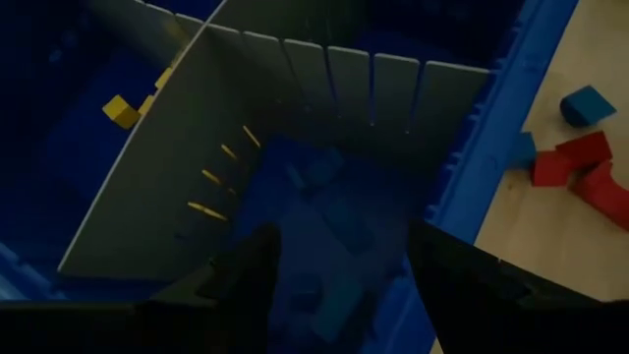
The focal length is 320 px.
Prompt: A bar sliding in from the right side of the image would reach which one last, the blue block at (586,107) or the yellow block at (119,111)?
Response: the yellow block

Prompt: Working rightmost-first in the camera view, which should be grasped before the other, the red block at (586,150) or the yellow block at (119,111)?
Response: the red block

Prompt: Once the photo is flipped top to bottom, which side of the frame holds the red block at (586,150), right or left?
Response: right

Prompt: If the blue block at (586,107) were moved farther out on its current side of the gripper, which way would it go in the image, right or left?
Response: right

